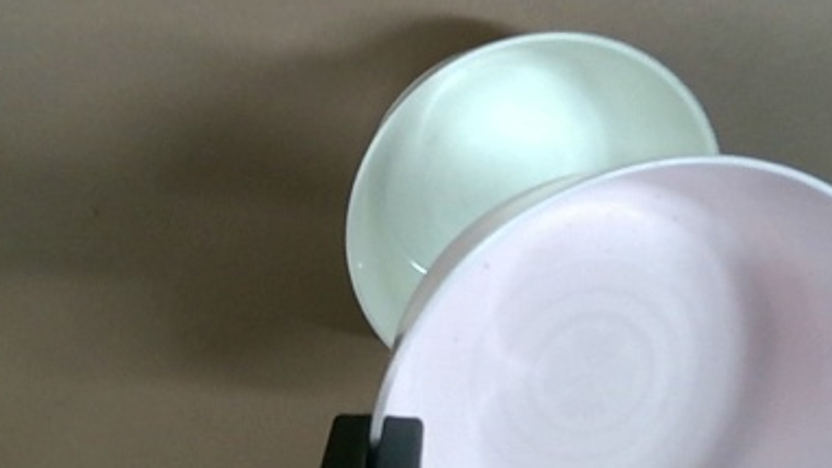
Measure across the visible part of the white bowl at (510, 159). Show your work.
True size ≈ 11.6 cm
Edge pixels: (344, 247), (657, 62)
Apparent size = √((657 - 344)² + (247 - 62)²) = 364 px
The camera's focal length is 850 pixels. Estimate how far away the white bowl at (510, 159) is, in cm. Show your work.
Depth = focal length × true size / apparent size = 850 × 11.6 / 364 = 27.1 cm
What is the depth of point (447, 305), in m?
0.186
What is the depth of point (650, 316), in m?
0.189
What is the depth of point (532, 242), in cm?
18.4
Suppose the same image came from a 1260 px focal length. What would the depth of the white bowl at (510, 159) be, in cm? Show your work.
Depth = focal length × true size / apparent size = 1260 × 11.6 / 364 = 40.2 cm
